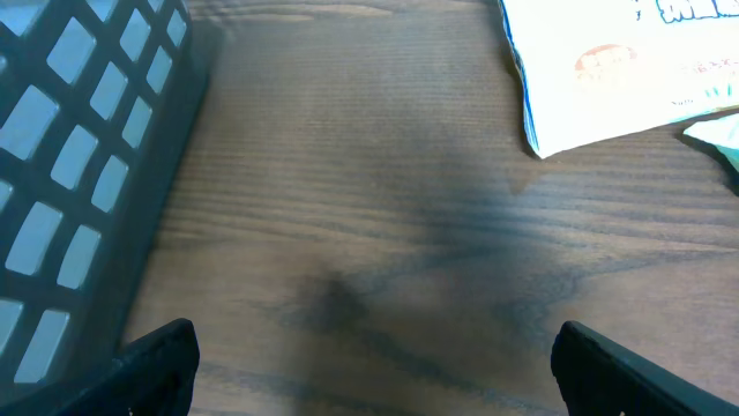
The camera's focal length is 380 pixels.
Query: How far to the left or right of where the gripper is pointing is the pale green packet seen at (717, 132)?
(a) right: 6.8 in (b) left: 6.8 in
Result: a
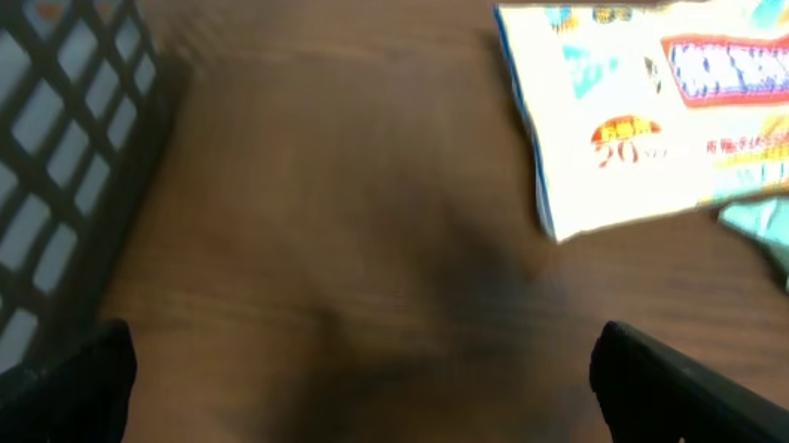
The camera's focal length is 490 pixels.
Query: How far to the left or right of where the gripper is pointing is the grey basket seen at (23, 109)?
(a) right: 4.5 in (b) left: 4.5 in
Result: b
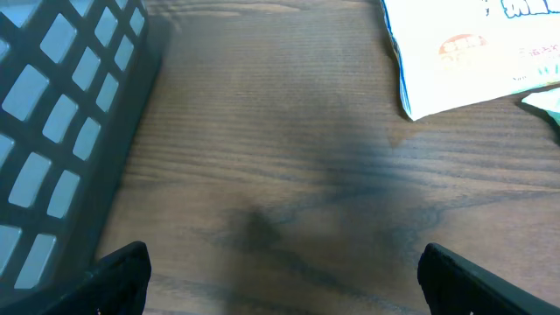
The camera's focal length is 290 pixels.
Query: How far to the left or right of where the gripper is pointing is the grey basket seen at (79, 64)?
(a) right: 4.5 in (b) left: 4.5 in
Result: b
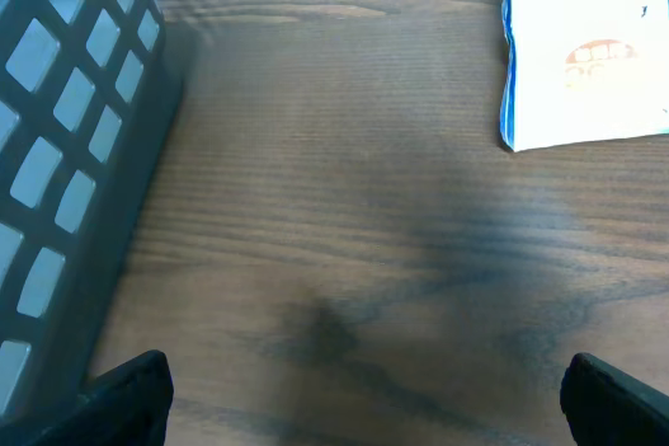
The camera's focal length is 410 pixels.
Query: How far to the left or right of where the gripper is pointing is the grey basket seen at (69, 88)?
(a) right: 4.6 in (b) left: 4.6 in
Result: b
